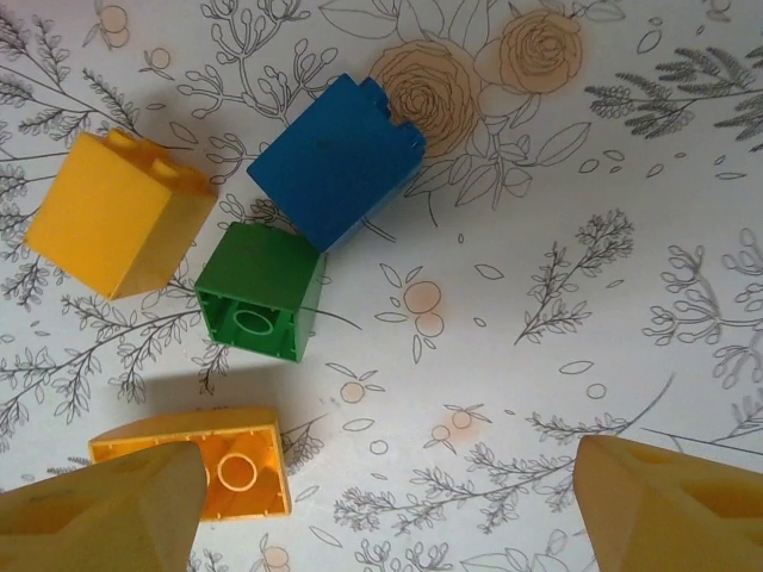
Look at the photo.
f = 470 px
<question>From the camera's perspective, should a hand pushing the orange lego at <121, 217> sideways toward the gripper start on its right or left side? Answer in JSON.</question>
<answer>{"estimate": "left"}</answer>
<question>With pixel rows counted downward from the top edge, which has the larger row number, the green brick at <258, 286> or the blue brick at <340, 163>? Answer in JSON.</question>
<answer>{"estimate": "the green brick"}</answer>
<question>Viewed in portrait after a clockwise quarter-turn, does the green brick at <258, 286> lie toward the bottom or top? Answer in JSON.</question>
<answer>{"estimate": "top"}</answer>
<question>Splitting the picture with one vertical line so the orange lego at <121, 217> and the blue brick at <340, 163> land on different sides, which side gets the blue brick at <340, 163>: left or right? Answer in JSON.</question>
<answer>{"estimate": "right"}</answer>
